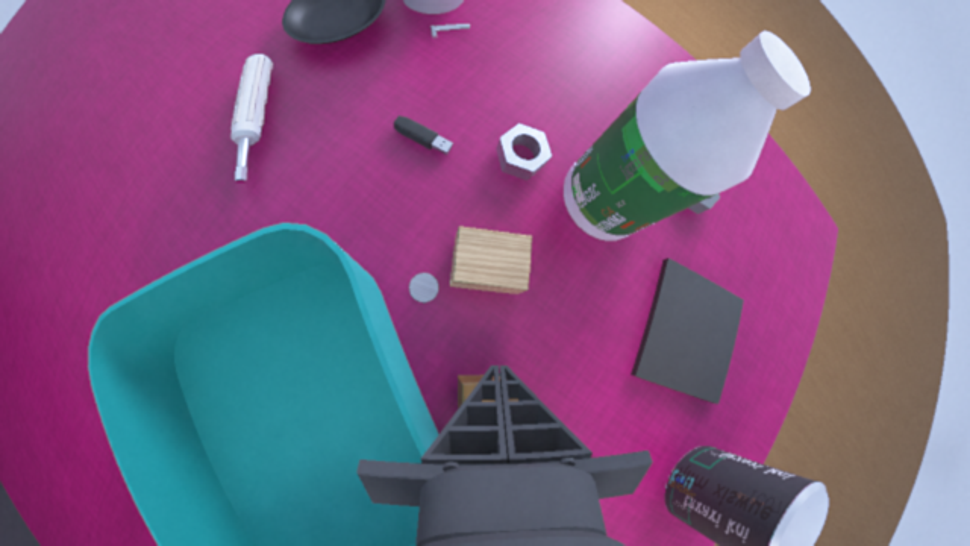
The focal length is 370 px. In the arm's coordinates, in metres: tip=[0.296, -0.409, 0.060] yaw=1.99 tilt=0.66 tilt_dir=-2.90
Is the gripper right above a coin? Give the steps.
Coin: at (423, 287)
Where the gripper would land if lowered straight down: (476, 355)
Offset right in the picture ≈ -0.033 m
Offset up in the picture ≈ 0.043 m
Picture right, in the arm's axes = (cos(yaw), sin(yaw)) = (cos(1.99), sin(1.99)) = (-0.407, 0.913)
Picture up, in the arm's axes = (-sin(yaw), cos(yaw)) = (-0.913, -0.407)
Move = offset right * picture right + offset up * picture up = -0.033 * (-0.407, 0.913) + 0.043 * (-0.913, -0.407) = (-0.026, -0.048) m
New position = tip + move = (0.296, -0.409) + (-0.026, -0.048) = (0.270, -0.457) m
Distance to move = sqrt((-0.026)^2 + (-0.048)^2) = 0.055 m
Lined up (within 0.02 m)? 0.055 >= 0.02, so no
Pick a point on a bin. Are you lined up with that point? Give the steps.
Bin: at (259, 398)
Where the gripper would land if lowered straight down: (476, 355)
Offset right in the picture ≈ -0.145 m
Offset up in the picture ≈ -0.032 m
Picture right, in the arm's axes = (cos(yaw), sin(yaw)) = (cos(1.99), sin(1.99)) = (-0.407, 0.913)
Picture up, in the arm's axes = (-sin(yaw), cos(yaw)) = (-0.913, -0.407)
Move = offset right * picture right + offset up * picture up = -0.145 * (-0.407, 0.913) + (-0.032) * (-0.913, -0.407) = (0.088, -0.119) m
New position = tip + move = (0.296, -0.409) + (0.088, -0.119) = (0.384, -0.528) m
Distance to move = sqrt(0.088^2 + (-0.119)^2) = 0.148 m
Lined up (within 0.02 m)? 0.148 >= 0.02, so no
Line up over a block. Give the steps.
Block: at (491, 261)
Where the gripper would land if lowered straight down: (476, 355)
Offset right in the picture ≈ 0.006 m
Offset up in the picture ≈ 0.057 m
Picture right, in the arm's axes = (cos(yaw), sin(yaw)) = (cos(1.99), sin(1.99)) = (-0.407, 0.913)
Picture up, in the arm's axes = (-sin(yaw), cos(yaw)) = (-0.913, -0.407)
Move = offset right * picture right + offset up * picture up = 0.006 * (-0.407, 0.913) + 0.057 * (-0.913, -0.407) = (-0.054, -0.018) m
New position = tip + move = (0.296, -0.409) + (-0.054, -0.018) = (0.242, -0.427) m
Distance to move = sqrt((-0.054)^2 + (-0.018)^2) = 0.057 m
Already lined up (within 0.02 m)? 0.057 >= 0.02, so no
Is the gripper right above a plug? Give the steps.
Plug: at (422, 134)
Where the gripper would land if lowered straight down: (476, 355)
Offset right in the picture ≈ -0.038 m
Offset up in the picture ≈ 0.146 m
Picture right, in the arm's axes = (cos(yaw), sin(yaw)) = (cos(1.99), sin(1.99)) = (-0.407, 0.913)
Picture up, in the arm's axes = (-sin(yaw), cos(yaw)) = (-0.913, -0.407)
Move = offset right * picture right + offset up * picture up = -0.038 * (-0.407, 0.913) + 0.146 * (-0.913, -0.407) = (-0.118, -0.094) m
New position = tip + move = (0.296, -0.409) + (-0.118, -0.094) = (0.178, -0.503) m
Distance to move = sqrt((-0.118)^2 + (-0.094)^2) = 0.151 m
Lined up (within 0.02 m)? 0.151 >= 0.02, so no
